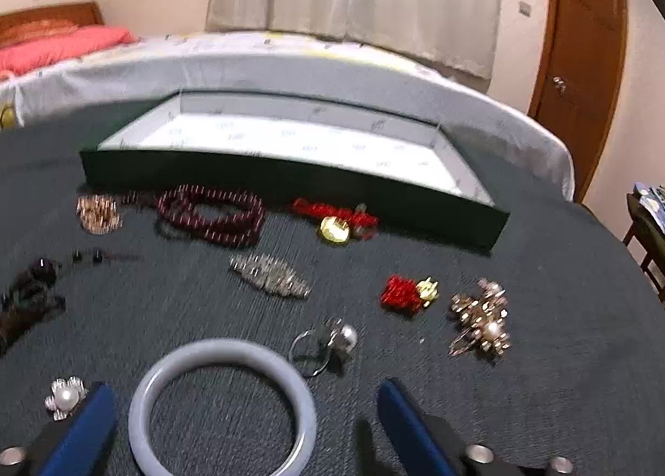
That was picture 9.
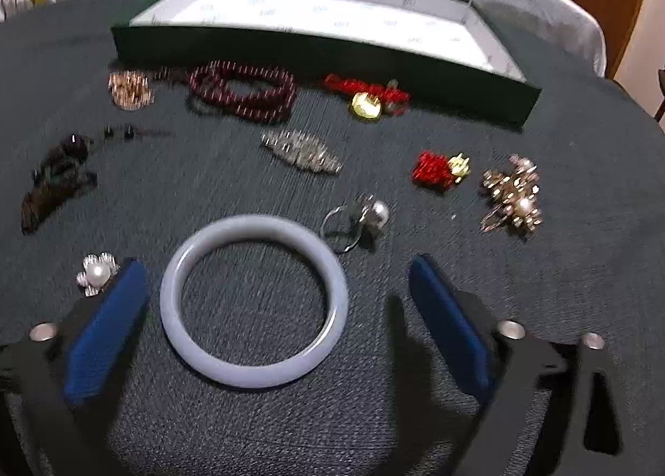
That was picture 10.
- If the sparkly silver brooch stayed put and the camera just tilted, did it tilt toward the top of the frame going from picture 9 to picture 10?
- no
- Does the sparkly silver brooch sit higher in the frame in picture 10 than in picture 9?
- yes
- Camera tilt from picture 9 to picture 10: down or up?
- down
